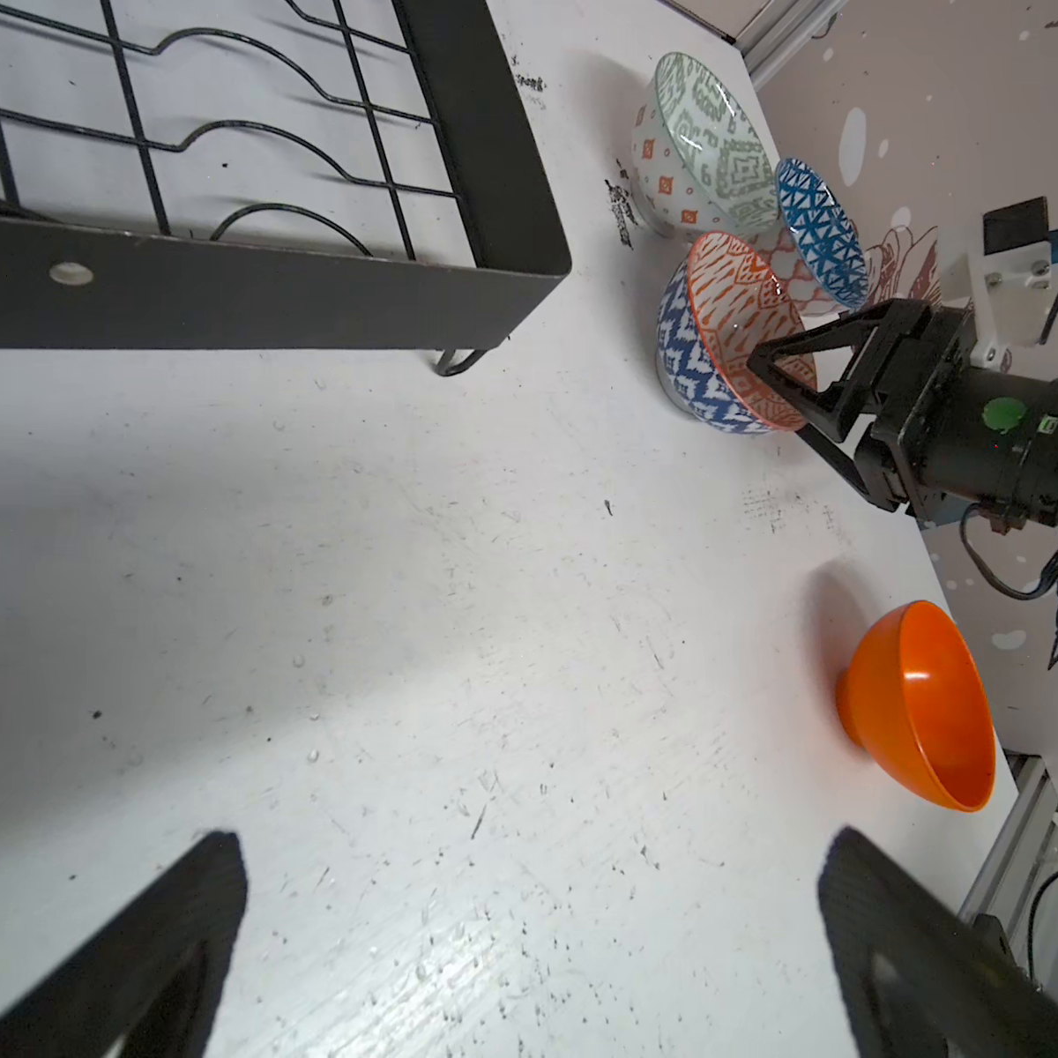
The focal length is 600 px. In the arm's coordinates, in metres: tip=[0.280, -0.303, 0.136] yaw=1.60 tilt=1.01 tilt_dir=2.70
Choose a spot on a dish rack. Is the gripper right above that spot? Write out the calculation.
Dish rack: at (6, 280)
Going straight down, the gripper lands at: (292, 823)
Offset right in the image ≈ -0.095 m
Offset up in the image ≈ 0.112 m
Image right, in the arm's axes = (cos(yaw), sin(yaw)) = (cos(1.60), sin(1.60)) = (-0.029, 1.000)
Image up, in the arm's axes = (-sin(yaw), cos(yaw)) = (-1.000, -0.029)
Move = offset right * image right + offset up * image up = -0.095 * (-0.029, 1.000) + 0.112 * (-1.000, -0.029) = (-0.109, -0.098) m
Target = tip + move = (0.280, -0.303) + (-0.109, -0.098) = (0.171, -0.401) m
Distance to move = sqrt((-0.109)^2 + (-0.098)^2) = 0.147 m
Lined up (within 0.02 m)? 0.147 >= 0.02, so no
